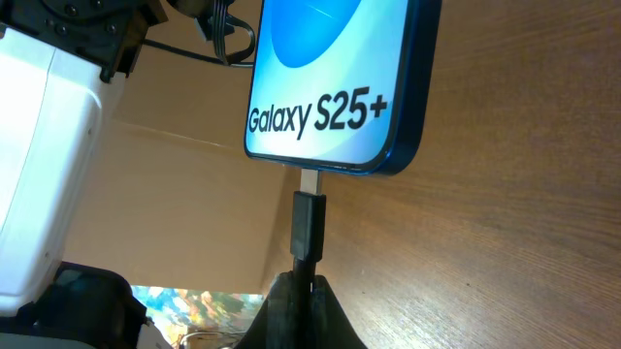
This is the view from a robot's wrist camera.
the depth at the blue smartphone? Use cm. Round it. approximately 8 centimetres
